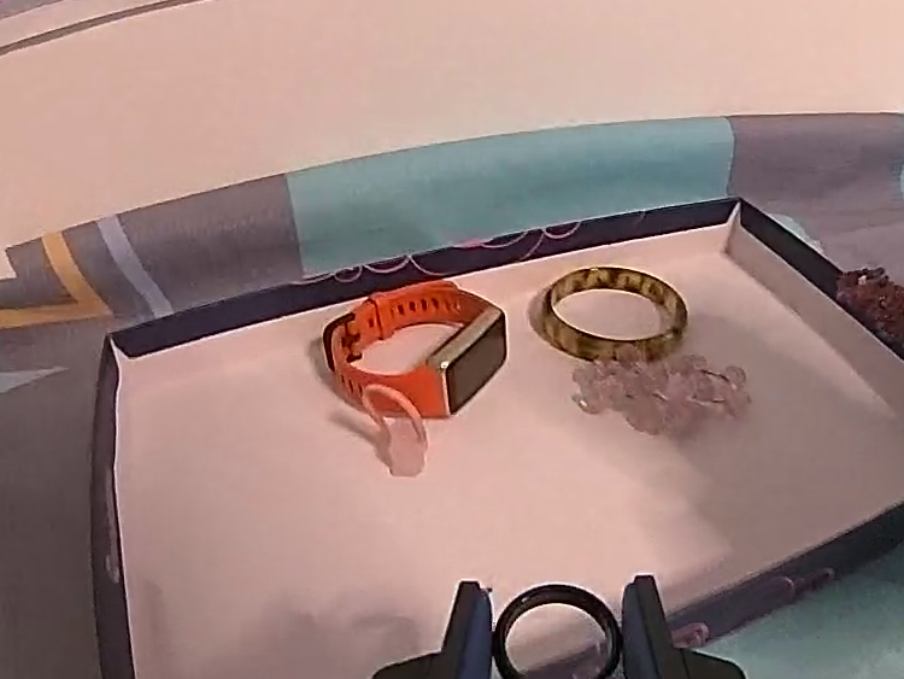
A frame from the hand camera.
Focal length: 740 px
The true width of the orange watch is 65mm.
The distance between the camera and the orange watch comes out to 260mm.
